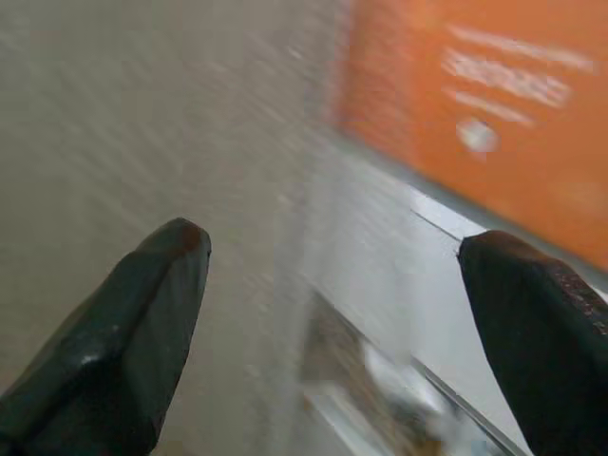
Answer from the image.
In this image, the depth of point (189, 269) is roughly 8 centimetres.
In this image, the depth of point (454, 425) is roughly 29 centimetres.
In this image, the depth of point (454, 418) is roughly 29 centimetres.
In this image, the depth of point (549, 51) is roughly 18 centimetres.
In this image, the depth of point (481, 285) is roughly 9 centimetres.
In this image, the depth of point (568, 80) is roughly 18 centimetres.
